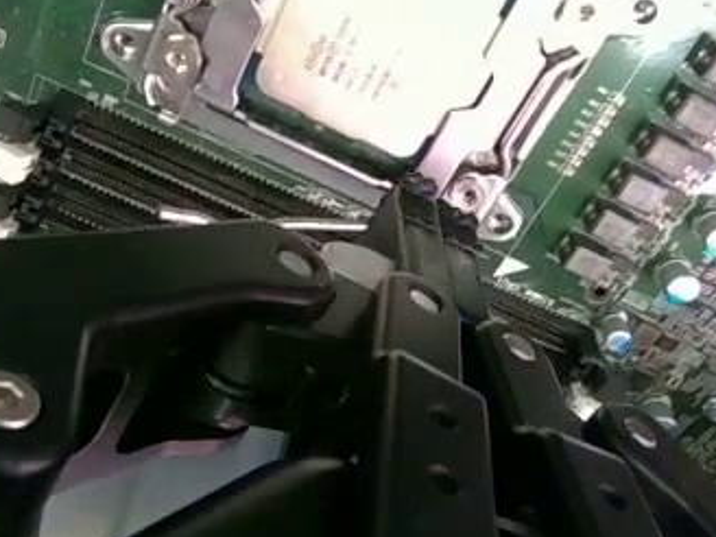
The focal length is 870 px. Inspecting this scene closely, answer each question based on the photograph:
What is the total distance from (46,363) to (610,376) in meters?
0.16

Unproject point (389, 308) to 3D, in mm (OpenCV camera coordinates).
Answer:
(4, 5, 114)

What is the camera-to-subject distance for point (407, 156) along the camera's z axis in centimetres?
19.0

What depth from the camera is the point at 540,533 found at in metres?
0.09

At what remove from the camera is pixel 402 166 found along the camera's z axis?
0.20 m

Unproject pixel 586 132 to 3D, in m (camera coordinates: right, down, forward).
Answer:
(0.050, -0.030, 0.193)

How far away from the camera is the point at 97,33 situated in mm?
186

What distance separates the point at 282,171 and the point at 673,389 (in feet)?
0.39

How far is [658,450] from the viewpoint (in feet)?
0.38

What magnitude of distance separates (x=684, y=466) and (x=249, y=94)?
0.12 m

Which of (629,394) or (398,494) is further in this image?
(629,394)

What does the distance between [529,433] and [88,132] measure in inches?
5.18

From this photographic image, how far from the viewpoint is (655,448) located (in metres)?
0.12

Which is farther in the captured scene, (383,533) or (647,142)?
(647,142)

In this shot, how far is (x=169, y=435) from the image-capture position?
0.334 feet

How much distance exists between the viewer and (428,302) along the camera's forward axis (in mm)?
123

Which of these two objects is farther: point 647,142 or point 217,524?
point 647,142
